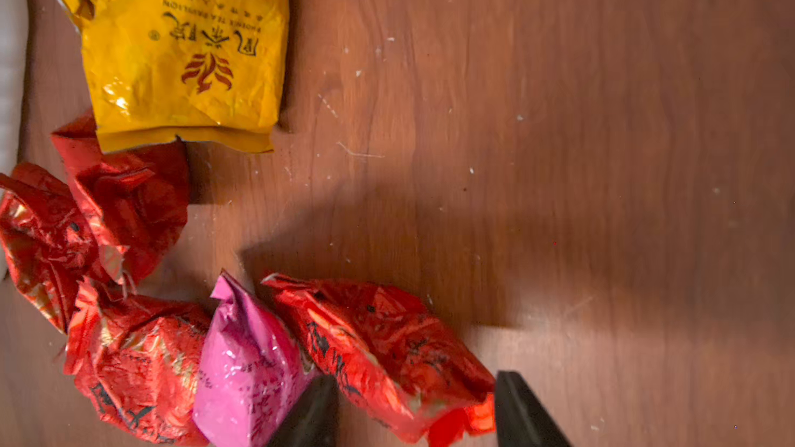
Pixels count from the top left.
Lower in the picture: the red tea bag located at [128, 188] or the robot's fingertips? The robot's fingertips.
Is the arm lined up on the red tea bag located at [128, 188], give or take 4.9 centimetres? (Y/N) N.
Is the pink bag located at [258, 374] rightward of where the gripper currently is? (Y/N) N.
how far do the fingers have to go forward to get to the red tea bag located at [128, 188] 5.4 centimetres.
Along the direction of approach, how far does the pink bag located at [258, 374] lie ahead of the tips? 1.8 centimetres.
